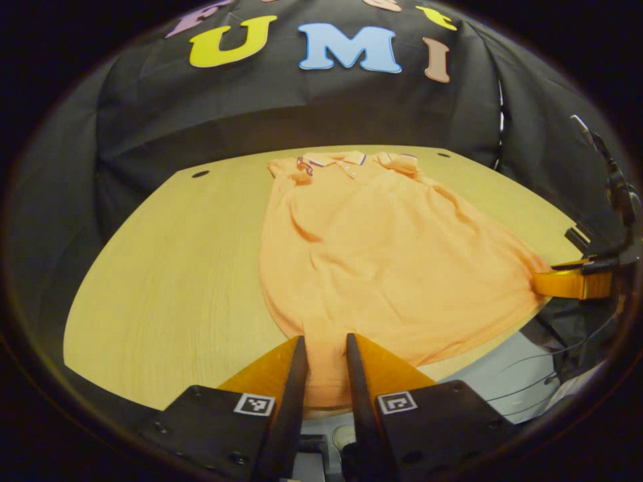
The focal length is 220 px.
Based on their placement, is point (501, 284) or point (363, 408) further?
point (501, 284)

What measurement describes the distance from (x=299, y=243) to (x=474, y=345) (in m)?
0.234

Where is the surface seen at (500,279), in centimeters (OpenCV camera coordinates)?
(21.6, 5.1, 18.8)

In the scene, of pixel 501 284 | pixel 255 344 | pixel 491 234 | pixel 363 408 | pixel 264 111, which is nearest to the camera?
pixel 363 408

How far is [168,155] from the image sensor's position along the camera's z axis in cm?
62.1

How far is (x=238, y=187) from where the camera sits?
0.442 meters

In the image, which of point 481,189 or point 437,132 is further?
point 437,132

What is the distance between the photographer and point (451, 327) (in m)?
0.153

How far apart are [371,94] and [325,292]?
2.658 ft

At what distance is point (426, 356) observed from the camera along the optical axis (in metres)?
0.133

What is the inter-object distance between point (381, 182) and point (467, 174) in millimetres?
341

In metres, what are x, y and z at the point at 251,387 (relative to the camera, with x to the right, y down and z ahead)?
(-0.034, 0.079, 0.076)

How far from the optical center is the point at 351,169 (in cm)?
48.8

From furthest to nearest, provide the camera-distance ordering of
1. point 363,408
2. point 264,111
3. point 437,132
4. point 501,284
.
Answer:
point 437,132 → point 264,111 → point 501,284 → point 363,408

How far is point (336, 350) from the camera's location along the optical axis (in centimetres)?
14.1

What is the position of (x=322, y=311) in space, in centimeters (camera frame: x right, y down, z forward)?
(0.1, 7.1, 18.0)

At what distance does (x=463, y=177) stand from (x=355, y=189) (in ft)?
1.150

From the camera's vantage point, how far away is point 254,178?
0.487 m

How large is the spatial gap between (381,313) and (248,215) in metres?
0.262

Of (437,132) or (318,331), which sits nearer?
(318,331)

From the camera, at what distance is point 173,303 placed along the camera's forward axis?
186 mm

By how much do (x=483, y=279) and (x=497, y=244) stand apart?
0.294 ft

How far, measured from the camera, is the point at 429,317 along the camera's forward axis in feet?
0.549
